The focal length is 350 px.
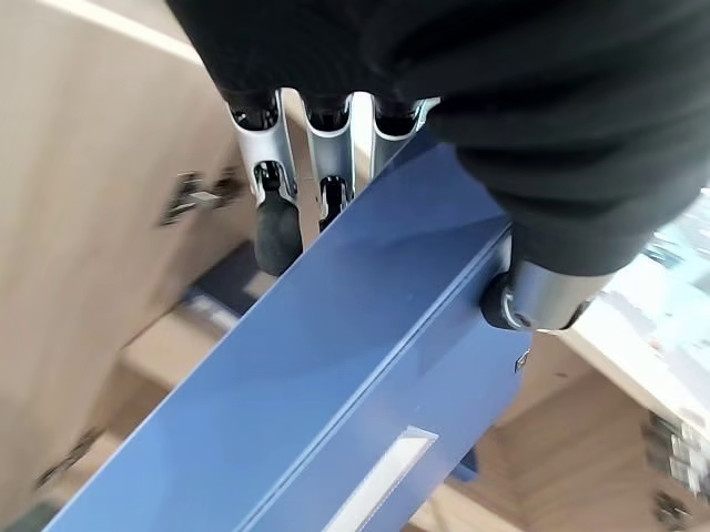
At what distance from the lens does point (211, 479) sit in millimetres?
102

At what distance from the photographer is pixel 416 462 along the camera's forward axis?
7.36 inches

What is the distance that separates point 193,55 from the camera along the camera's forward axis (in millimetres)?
228

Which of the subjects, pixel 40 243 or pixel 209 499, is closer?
pixel 209 499

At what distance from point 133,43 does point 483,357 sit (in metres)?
0.249

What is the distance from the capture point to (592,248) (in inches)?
2.86

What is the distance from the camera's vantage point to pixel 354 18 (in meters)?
0.060

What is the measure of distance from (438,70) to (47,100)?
0.719 ft

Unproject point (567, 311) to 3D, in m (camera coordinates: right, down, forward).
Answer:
(0.057, 0.008, 0.096)

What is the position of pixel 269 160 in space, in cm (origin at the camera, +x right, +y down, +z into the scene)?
(-3.5, -4.7, 13.0)

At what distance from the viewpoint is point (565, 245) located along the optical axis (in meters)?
0.075

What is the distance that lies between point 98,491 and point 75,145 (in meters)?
0.200

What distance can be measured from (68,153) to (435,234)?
23.0cm

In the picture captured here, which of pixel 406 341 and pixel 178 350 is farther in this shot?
pixel 178 350

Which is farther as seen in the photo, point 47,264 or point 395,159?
point 47,264

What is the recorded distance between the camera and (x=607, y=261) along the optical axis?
0.075 meters

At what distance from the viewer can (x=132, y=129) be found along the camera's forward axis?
0.746 feet

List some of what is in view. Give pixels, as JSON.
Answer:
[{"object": "blue folder", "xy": [334, 399]}]
